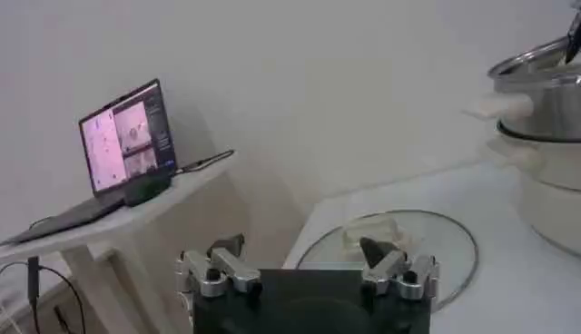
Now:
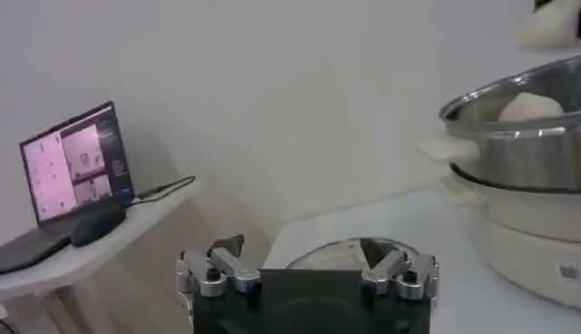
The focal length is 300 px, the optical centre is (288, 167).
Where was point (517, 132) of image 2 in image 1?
[579, 78]
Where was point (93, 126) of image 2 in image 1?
[141, 103]
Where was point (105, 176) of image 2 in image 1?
[151, 150]
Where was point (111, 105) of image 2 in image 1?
[157, 83]
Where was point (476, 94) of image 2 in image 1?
[531, 55]
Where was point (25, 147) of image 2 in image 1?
[83, 124]
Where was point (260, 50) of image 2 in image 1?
[297, 23]
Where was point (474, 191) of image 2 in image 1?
[525, 150]
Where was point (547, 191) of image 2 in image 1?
out of view
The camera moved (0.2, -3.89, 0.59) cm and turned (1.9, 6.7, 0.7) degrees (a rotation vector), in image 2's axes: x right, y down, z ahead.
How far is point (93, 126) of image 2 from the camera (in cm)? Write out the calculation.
Same point in image 1: (141, 103)
Lens distortion: small
With the camera's turn undone = (141, 103) rotated by (-1.9, -6.7, -0.7) degrees = (95, 111)
Disparity in y = 111 − 126 = -15 px
Pixels from centre = 111 − 167 = -56 px
Depth = (focal length × move down − pixels from centre × move ahead) ÷ disparity = (300 × (-3.89) − (-56) × 0.59) ÷ (-15) = (-1167 − (-33.04)) ÷ (-15) = -1133.96 ÷ (-15) = 75.6 cm
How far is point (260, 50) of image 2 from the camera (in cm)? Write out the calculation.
Same point in image 1: (297, 23)
Lens distortion: small
With the camera's turn undone = (297, 23) rotated by (-1.9, -6.7, -0.7) degrees = (260, 35)
Disparity in y = 35 − 50 = -15 px
Pixels from centre = 35 − 167 = -132 px
Depth = (focal length × move down − pixels from centre × move ahead) ÷ disparity = (300 × (-3.89) − (-132) × 0.59) ÷ (-15) = (-1167 − (-77.88)) ÷ (-15) = -1089.12 ÷ (-15) = 72.6 cm
